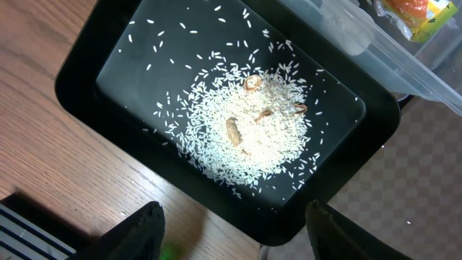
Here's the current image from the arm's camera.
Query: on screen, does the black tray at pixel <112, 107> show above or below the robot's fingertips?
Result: above
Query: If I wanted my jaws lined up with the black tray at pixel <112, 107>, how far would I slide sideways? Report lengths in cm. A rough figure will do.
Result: 13 cm to the left
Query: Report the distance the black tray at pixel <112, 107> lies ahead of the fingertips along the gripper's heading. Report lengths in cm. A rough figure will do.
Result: 17 cm
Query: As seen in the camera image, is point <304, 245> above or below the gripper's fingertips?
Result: below
